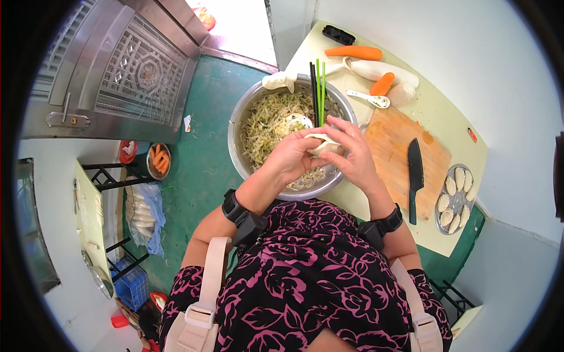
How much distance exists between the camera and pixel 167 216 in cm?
129.4

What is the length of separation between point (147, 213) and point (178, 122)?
82.3cm

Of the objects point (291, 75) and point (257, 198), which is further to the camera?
point (291, 75)

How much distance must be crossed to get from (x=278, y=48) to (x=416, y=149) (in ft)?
2.48

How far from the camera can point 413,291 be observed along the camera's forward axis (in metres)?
0.18

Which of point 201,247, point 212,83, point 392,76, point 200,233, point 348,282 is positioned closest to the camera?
point 348,282

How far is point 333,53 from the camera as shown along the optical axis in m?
0.48

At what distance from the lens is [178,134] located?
47.58 inches

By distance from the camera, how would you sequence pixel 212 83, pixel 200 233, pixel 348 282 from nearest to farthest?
pixel 348 282 → pixel 200 233 → pixel 212 83

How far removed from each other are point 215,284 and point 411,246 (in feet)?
1.18

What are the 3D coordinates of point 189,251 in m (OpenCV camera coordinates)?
(-0.183, 0.131, 0.261)

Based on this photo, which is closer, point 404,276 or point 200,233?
point 404,276

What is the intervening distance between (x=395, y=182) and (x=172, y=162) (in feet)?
4.99

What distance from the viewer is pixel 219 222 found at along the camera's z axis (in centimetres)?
28.3

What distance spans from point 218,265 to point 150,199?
140.7cm

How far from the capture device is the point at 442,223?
0.53m

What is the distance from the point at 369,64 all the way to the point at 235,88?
3.483 ft

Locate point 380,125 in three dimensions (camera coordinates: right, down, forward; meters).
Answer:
(0.267, -0.162, 0.498)

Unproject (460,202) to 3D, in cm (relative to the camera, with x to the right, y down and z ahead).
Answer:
(73.4, 11.1, 53.6)

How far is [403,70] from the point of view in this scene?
1.408 ft

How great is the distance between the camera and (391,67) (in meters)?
0.42

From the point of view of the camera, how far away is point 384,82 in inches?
16.58
